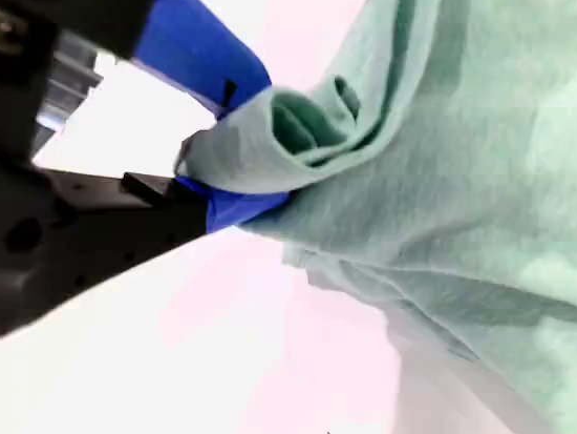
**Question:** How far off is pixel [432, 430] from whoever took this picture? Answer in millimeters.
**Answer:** Around 137 millimeters

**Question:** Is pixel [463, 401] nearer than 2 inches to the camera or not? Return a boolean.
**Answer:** False

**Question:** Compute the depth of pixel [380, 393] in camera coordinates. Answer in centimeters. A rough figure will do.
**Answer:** Around 15 centimeters

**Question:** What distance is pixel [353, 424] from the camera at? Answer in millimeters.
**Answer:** Around 160 millimeters

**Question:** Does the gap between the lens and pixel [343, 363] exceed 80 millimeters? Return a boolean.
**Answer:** True

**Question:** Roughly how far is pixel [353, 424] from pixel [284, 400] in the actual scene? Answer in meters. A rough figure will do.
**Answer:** Around 0.04 meters

